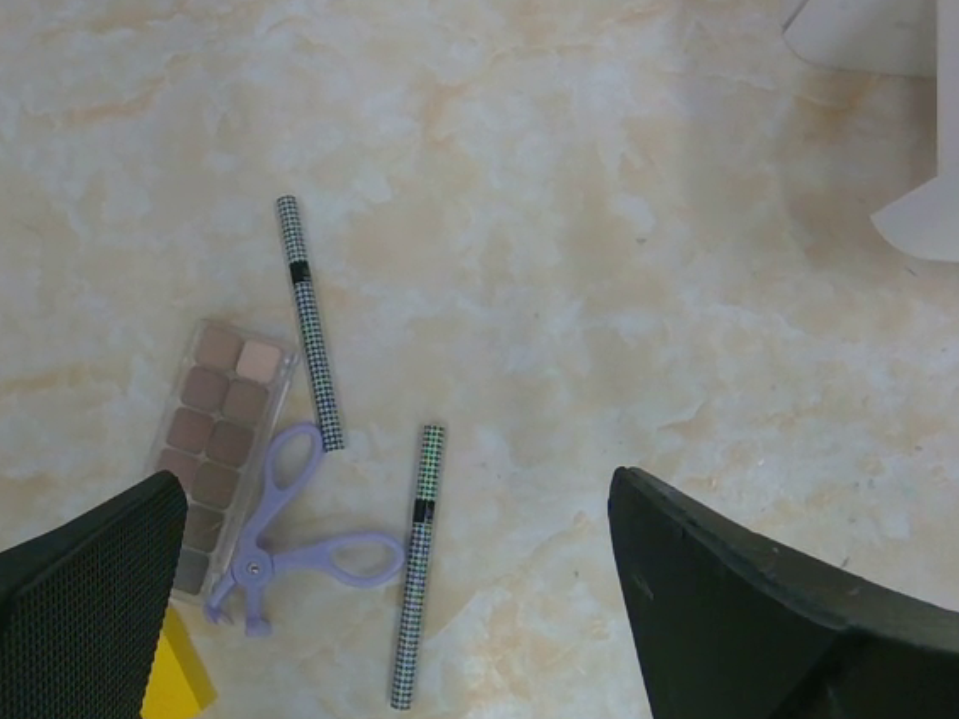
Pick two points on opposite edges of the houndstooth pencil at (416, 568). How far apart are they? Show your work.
True size: about 12.9 cm
Edge pixels: (400, 709), (434, 425)
Size in the image = sqrt((434 - 400)^2 + (709 - 425)^2) = 286 px
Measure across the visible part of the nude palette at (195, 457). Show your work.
True size: about 5.4 cm
Edge pixels: (155, 445), (259, 477)
Size in the image = sqrt((259 - 155)^2 + (477 - 445)^2) = 109 px
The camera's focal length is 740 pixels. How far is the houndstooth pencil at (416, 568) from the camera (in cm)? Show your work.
Depth = focal length * true size / size in the image = 740 * 12.9 / 286 = 33.4 cm
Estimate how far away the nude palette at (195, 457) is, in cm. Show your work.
Depth = focal length * true size / size in the image = 740 * 5.4 / 109 = 36.7 cm
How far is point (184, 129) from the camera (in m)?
0.383
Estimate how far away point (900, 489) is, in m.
0.336
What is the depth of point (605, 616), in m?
0.336
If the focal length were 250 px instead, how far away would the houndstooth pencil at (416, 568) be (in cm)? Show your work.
Depth = focal length * true size / size in the image = 250 * 12.9 / 286 = 11.3 cm
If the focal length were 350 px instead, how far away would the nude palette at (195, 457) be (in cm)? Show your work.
Depth = focal length * true size / size in the image = 350 * 5.4 / 109 = 17.3 cm
